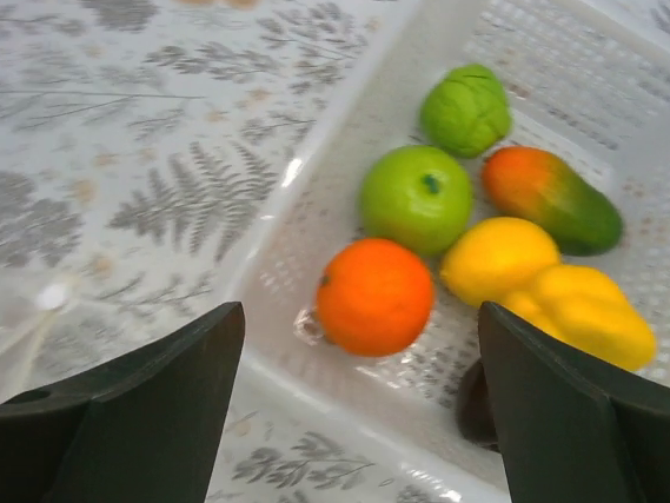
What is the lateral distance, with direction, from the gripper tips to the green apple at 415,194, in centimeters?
Right by 3.3cm

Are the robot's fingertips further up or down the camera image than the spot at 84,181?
Down

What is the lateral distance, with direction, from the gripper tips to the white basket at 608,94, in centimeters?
Right by 19.9cm

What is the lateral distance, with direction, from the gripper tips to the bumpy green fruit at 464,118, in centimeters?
Right by 7.2cm

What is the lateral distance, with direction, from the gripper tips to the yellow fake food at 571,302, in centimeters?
Right by 12.0cm

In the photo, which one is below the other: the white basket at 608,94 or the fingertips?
The fingertips

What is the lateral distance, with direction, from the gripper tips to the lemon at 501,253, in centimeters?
Right by 8.9cm

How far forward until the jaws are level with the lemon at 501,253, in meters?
0.111m

